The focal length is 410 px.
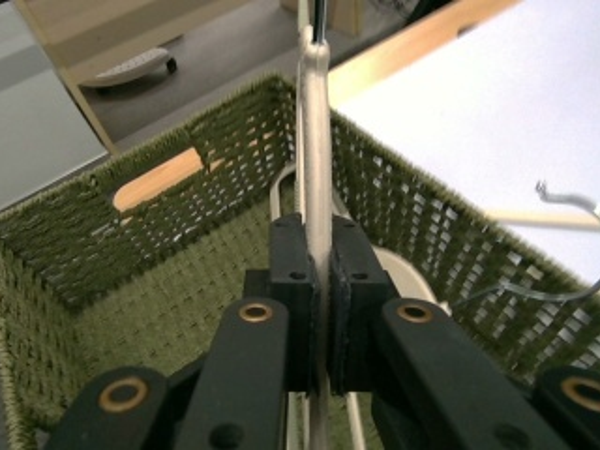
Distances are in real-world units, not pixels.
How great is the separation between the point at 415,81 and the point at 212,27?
1841mm

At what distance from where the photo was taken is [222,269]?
36.1 centimetres

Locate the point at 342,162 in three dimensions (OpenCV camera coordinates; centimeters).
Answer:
(3.2, -4.9, 32.0)

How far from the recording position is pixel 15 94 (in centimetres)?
110.7

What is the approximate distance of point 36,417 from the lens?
20.2cm

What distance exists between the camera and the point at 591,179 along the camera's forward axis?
382 millimetres

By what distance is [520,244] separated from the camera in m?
0.214

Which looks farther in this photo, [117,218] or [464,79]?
[464,79]

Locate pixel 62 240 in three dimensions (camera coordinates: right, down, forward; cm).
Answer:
(-18.9, 1.3, 31.0)

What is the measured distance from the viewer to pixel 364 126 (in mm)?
469

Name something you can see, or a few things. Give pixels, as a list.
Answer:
- hanger [314,120]

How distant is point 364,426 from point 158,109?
1627mm

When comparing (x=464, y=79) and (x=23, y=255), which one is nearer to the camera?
(x=23, y=255)

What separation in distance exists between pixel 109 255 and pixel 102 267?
1.3 centimetres

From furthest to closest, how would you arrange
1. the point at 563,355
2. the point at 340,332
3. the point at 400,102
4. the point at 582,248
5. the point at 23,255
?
the point at 400,102 > the point at 582,248 > the point at 23,255 > the point at 563,355 > the point at 340,332

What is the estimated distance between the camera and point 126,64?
1.690m

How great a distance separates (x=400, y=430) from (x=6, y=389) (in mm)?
211

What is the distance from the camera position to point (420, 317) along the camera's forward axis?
2.83 inches
